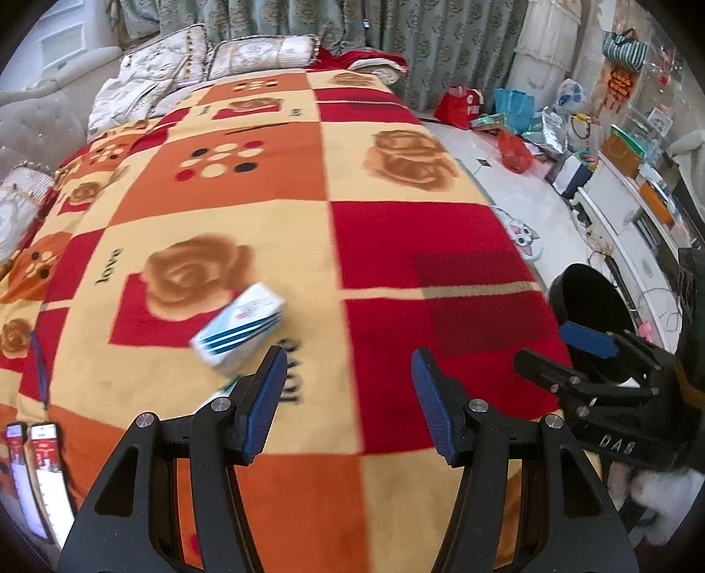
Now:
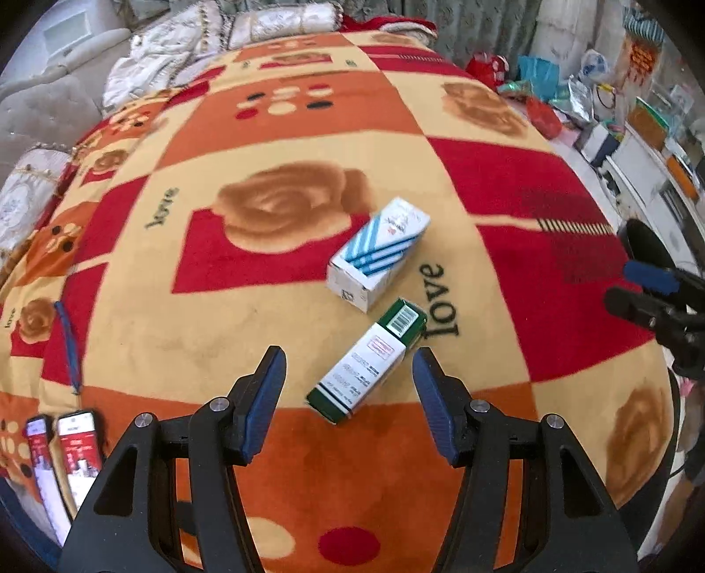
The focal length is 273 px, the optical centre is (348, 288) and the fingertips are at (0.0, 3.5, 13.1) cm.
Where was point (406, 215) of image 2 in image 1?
[258, 301]
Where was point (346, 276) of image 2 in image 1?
[200, 353]
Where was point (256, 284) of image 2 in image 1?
[159, 346]
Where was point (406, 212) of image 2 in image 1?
[261, 297]
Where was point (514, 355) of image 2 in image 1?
[350, 427]
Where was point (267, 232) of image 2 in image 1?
[172, 302]
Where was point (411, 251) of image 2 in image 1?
[271, 328]
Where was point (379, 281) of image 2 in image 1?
[225, 357]
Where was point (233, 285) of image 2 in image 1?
[145, 344]
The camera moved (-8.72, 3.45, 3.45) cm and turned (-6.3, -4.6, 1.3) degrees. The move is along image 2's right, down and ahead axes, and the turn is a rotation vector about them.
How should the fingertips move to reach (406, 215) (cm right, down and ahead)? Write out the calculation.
Same point in image 1: (258, 301)
Lens distortion: small
Without the rotation = (258, 301) rotated by (6.3, 4.6, -1.3) degrees = (282, 273)
Disparity in x = 282 − 406 = -124 px
Pixels from centre = 282 − 348 = -66 px
Depth = (focal length × move right − pixels from centre × move ahead) ÷ disparity = (273 × (-8.72) − (-66) × 3.45) ÷ (-124) = (-2380.56 − (-227.7)) ÷ (-124) = -2152.86 ÷ (-124) = 17.4 cm
Right of the camera ≈ 3.8 cm
Down from the camera ≈ -4.8 cm
From the fingertips = (right, down, depth) − fingertips = (3.8, -4.8, 17.4) − (0.0, 3.5, 13.1) = (3.8, -8.3, 4.3) cm
Between the fingers? no
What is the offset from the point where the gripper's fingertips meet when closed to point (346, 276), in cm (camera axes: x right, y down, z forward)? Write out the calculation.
Same point in image 1: (200, 353)
Lens distortion: too large to triangulate
Estimated depth ≈ 14.3 cm
Right of the camera = (x − centre x) × depth ÷ focal length = (346 − 348) × 14.3 ÷ 273 = -0.1 cm
Down from the camera = (y − centre y) × depth ÷ focal length = (276 − 288) × 14.3 ÷ 273 = -0.6 cm
From the fingertips = (right, down, depth) − fingertips = (-0.1, -0.6, 14.3) − (0.0, 3.5, 13.1) = (-0.1, -4.1, 1.2) cm
Between the fingers? no
